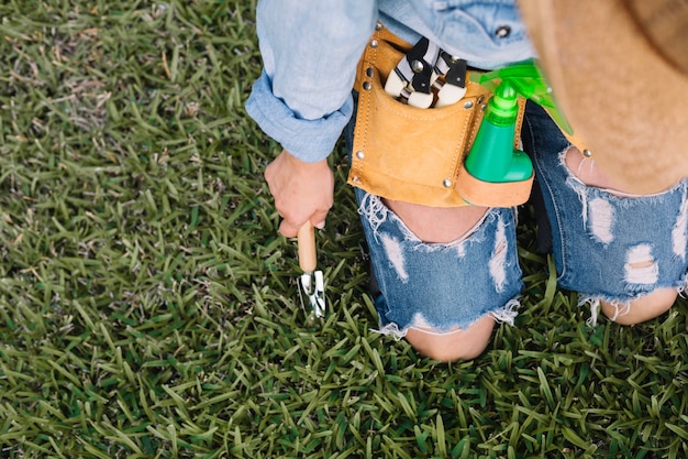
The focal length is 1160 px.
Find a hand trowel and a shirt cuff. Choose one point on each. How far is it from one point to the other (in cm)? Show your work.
Hand trowel: at (310, 272), depth ~ 156.7 cm
Shirt cuff: at (293, 127), depth ~ 132.7 cm
Offset in the image plane ~ 17.5 cm
Depth offset = 156.7 - 132.7 = 24.0 cm
Total distance = sqrt(offset in the image plane**2 + depth offset**2) = sqrt(17.5**2 + 24.0**2) = 29.7 cm
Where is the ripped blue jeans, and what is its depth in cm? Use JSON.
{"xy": [487, 252], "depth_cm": 152.6}
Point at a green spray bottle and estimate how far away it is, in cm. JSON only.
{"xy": [503, 120], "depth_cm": 135.7}
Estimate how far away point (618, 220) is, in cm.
148.7
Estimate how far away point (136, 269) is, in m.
1.657
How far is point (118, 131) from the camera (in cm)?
179.6
